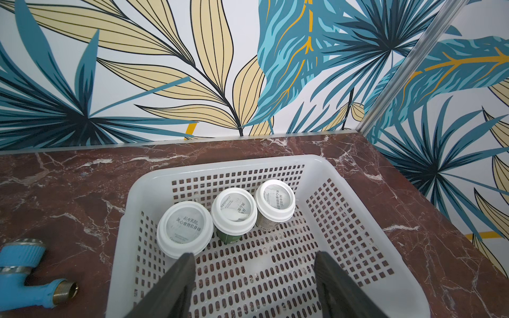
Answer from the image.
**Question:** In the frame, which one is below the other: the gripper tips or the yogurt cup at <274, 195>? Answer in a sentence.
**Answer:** The gripper tips appear below the yogurt cup at <274, 195> in the frame.

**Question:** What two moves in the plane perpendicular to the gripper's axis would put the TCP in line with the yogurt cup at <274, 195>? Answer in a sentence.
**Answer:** The in-plane displacement from the gripper axis to the yogurt cup at <274, 195> amounts to 37 mm to the right and 110 mm down.

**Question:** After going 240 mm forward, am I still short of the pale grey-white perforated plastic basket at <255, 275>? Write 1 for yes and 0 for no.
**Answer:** 0

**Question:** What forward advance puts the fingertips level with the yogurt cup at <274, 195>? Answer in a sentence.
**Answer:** Depth-wise, along the approach, the yogurt cup at <274, 195> lies in front of the fingers by 191 mm.

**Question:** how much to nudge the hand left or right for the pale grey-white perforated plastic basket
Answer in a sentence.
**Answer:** The side-to-side move that centers the gripper on the pale grey-white perforated plastic basket is 2 mm to the right.

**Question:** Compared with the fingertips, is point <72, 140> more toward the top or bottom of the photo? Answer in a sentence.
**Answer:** Point <72, 140> is nearer the top of the photo than the fingertips.

